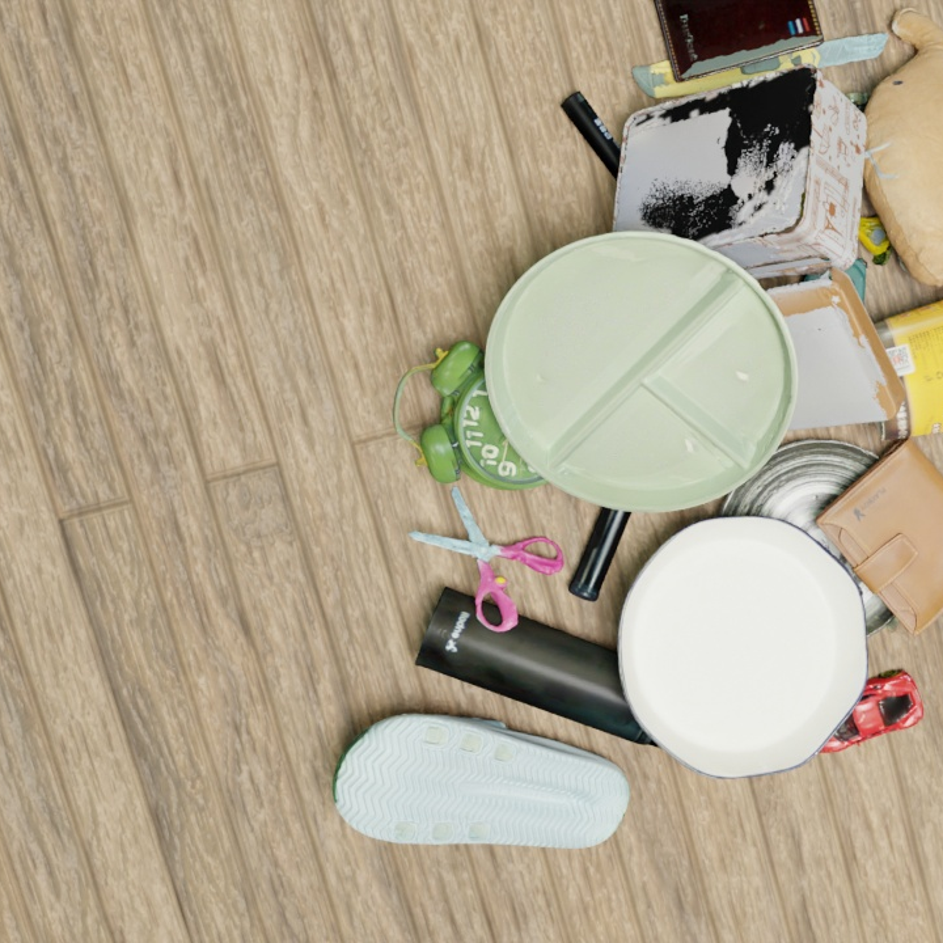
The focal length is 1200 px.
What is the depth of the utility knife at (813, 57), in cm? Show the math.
Opposite edges: (635, 83), (884, 49)
Physical size across the line of sight: about 20.3 cm
Size in pixels = sqrt((884 - 635)^2 + (83 - 49)^2) = 251 px
Depth = focal length * physical size / size in pixels = 1200 * 20.3 / 251 = 97.1 cm
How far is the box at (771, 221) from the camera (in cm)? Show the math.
Opposite edges: (743, 81), (792, 432)
Physical size across the line of sight: about 26.5 cm
Size in pixels = sqrt((792 - 743)^2 + (432 - 81)^2) = 354 px
Depth = focal length * physical size / size in pixels = 1200 * 26.5 / 354 = 89.8 cm
